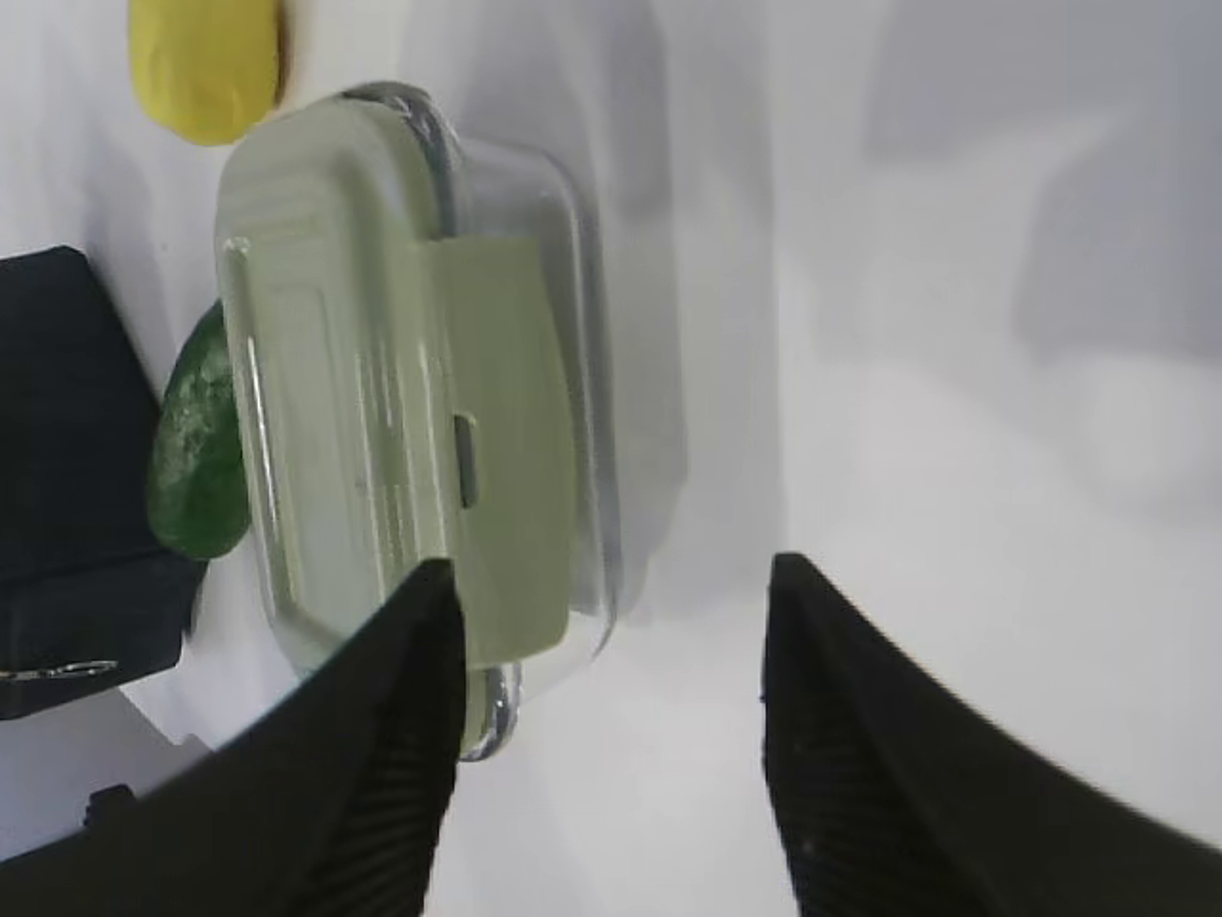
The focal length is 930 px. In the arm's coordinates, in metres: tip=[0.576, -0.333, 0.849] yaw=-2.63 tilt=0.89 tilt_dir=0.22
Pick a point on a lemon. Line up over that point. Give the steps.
Lemon: at (207, 65)
Spot straight below the gripper: (901, 518)
Error right in the picture ≈ -0.234 m
Error up in the picture ≈ 0.102 m
Picture right, in the arm's axes = (cos(yaw), sin(yaw)) = (cos(-2.63), sin(-2.63)) = (-0.872, -0.490)
Picture up, in the arm's axes = (-sin(yaw), cos(yaw)) = (0.490, -0.872)
Move = error right × picture right + error up × picture up = -0.234 × (-0.872, -0.490) + 0.102 × (0.490, -0.872) = (0.254, 0.026) m
Goal = tip + move = (0.576, -0.333) + (0.254, 0.026) = (0.830, -0.307) m
Distance to move = √(0.254² + 0.026²) = 0.255 m
Lined up before the move (within 0.02 m)? 0.255 ≥ 0.02, so no
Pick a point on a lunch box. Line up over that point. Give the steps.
Lunch box: at (384, 383)
Spot straight below the gripper: (901, 518)
Error right in the picture ≈ -0.076 m
Error up in the picture ≈ 0.022 m
Picture right, in the arm's axes = (cos(yaw), sin(yaw)) = (cos(-2.63), sin(-2.63)) = (-0.872, -0.490)
Picture up, in the arm's axes = (-sin(yaw), cos(yaw)) = (0.490, -0.872)
Move = error right × picture right + error up × picture up = -0.076 × (-0.872, -0.490) + 0.022 × (0.490, -0.872) = (0.077, 0.018) m
Goal = tip + move = (0.576, -0.333) + (0.077, 0.018) = (0.653, -0.315) m
Distance to move = √(0.077² + 0.018²) = 0.079 m
Lined up before the move (within 0.02 m)? 0.079 ≥ 0.02, so no
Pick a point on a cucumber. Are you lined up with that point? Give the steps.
Cucumber: at (197, 449)
Spot straight below the gripper: (901, 518)
Error right in the picture ≈ -0.271 m
Error up in the picture ≈ -0.028 m, after correcting for the viewing angle (in raw pixels, the point is above the landing spot)
Picture right, in the arm's axes = (cos(yaw), sin(yaw)) = (cos(-2.63), sin(-2.63)) = (-0.872, -0.490)
Picture up, in the arm's axes = (-sin(yaw), cos(yaw)) = (0.490, -0.872)
Move = error right × picture right + error up × picture up = -0.271 × (-0.872, -0.490) + (-0.028) × (0.490, -0.872) = (0.223, 0.157) m
Goal = tip + move = (0.576, -0.333) + (0.223, 0.157) = (0.799, -0.176) m
Distance to move = √(0.223² + 0.157²) = 0.273 m
Lined up (within 0.02 m)? 0.273 ≥ 0.02, so no
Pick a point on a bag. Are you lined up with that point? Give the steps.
Bag: at (67, 461)
Spot straight below the gripper: (901, 518)
Error right in the picture ≈ -0.406 m
Error up in the picture ≈ -0.054 m, after correcting for the viewing angle (in raw pixels, the point is above the landing spot)
Picture right, in the arm's axes = (cos(yaw), sin(yaw)) = (cos(-2.63), sin(-2.63)) = (-0.872, -0.490)
Picture up, in the arm's axes = (-sin(yaw), cos(yaw)) = (0.490, -0.872)
Move = error right × picture right + error up × picture up = -0.406 × (-0.872, -0.490) + (-0.054) × (0.490, -0.872) = (0.328, 0.246) m
Goal = tip + move = (0.576, -0.333) + (0.328, 0.246) = (0.904, -0.087) m
Distance to move = √(0.328² + 0.246²) = 0.410 m
Lined up (within 0.02 m)? 0.410 ≥ 0.02, so no
